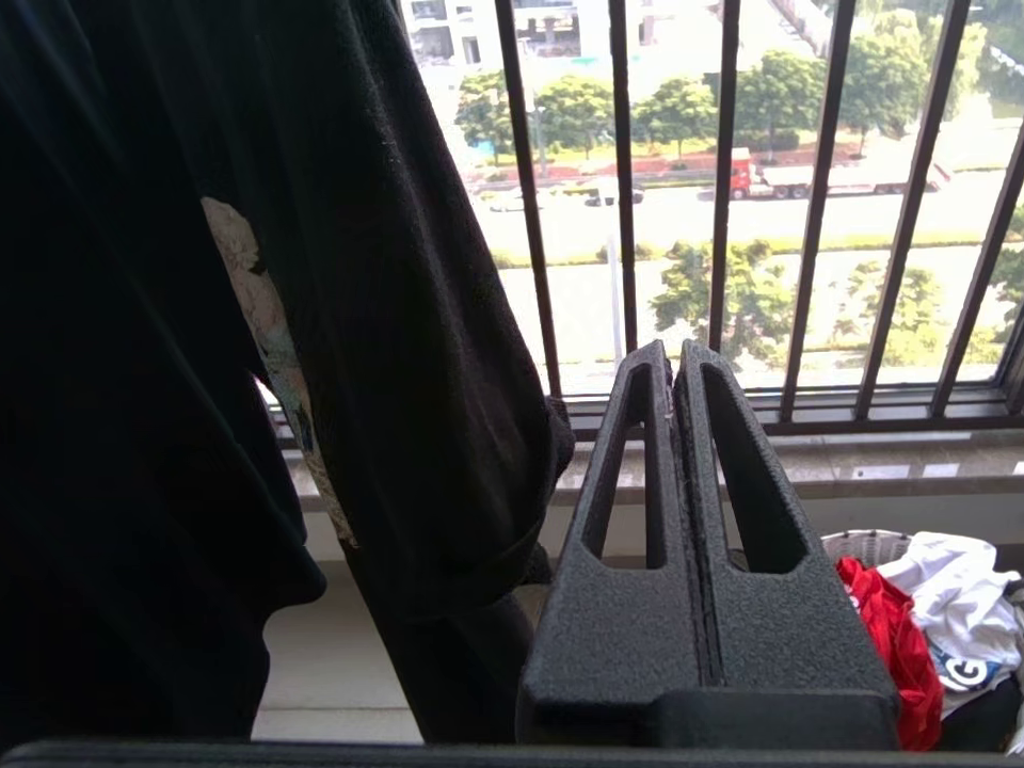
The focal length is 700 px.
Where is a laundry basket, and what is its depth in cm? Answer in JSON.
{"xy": [877, 547], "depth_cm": 97.3}
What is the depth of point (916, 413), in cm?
114.3
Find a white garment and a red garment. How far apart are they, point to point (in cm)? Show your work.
White garment: pixel (947, 577), depth ≈ 88.5 cm
Red garment: pixel (886, 606), depth ≈ 79.7 cm
Gap across the image ≈ 11.6 cm
Depth gap = 88.5 - 79.7 = 8.8 cm
Total distance = √(gap across the image² + depth gap²) = √(11.6² + 8.8²) = 14.6 cm
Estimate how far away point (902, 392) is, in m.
1.171
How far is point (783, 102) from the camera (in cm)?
83.9
